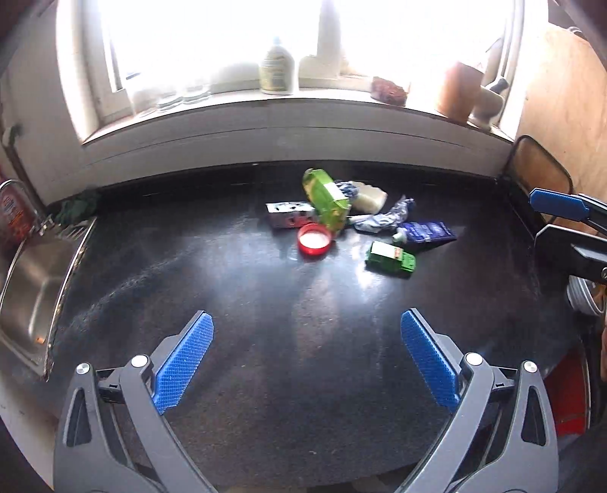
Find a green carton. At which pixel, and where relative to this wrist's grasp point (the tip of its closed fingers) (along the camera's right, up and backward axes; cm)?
(326, 199), offset (3.4, 10.9, -23.2)

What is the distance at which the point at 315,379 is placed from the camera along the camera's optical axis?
241 millimetres

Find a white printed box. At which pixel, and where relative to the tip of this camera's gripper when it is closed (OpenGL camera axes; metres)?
(290, 214), offset (-0.022, 0.086, -0.245)

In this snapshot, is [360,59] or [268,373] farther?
[360,59]

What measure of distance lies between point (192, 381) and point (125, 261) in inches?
10.01

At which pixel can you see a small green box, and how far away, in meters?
(390, 259), 0.328 meters

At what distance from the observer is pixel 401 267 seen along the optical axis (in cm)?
33.0

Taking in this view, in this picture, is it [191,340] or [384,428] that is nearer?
[191,340]

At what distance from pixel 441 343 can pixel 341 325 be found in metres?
0.219

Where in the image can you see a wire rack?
[538,170]

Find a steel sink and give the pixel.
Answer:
(27,288)

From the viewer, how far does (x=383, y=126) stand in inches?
15.87

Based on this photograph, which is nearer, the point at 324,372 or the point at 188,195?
the point at 324,372

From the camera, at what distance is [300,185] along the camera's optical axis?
0.466 m

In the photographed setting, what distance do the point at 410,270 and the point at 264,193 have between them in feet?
0.991

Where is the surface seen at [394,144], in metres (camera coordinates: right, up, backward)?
(0.192, 0.217, -0.436)

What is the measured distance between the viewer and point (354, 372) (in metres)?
0.247

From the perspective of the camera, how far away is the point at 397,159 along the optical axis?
1.530ft

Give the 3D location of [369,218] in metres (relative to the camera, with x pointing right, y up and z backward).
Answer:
(0.112, 0.048, -0.390)

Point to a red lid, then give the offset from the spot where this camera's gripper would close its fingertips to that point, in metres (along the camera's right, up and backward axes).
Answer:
(314, 241), offset (0.016, 0.043, -0.235)

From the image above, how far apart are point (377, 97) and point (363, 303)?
1.244 feet

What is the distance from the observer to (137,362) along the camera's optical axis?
6.1 centimetres

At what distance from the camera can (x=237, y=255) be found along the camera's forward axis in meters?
0.350
